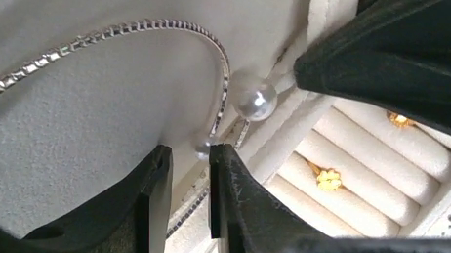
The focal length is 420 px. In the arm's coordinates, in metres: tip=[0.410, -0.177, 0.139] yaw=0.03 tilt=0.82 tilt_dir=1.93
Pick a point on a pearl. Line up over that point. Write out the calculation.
Pearl: at (252, 90)
Going straight down, the gripper lands at: (201, 149)
Error right in the image ≈ 0.016 m
Error up in the image ≈ 0.022 m
Image right, in the arm's axes = (cos(yaw), sin(yaw)) = (cos(0.03), sin(0.03)) = (1.000, 0.030)
Image up, in the arm's axes = (-sin(yaw), cos(yaw)) = (-0.030, 1.000)
Move = error right × image right + error up × image up = 0.016 × (1.000, 0.030) + 0.022 × (-0.030, 1.000) = (0.015, 0.022) m
Goal = tip + move = (0.410, -0.177) + (0.015, 0.022) = (0.425, -0.155) m
Length of the move = √(0.015² + 0.022²) = 0.027 m
Lined up before the move (within 0.02 m)? 0.027 ≥ 0.02, so no
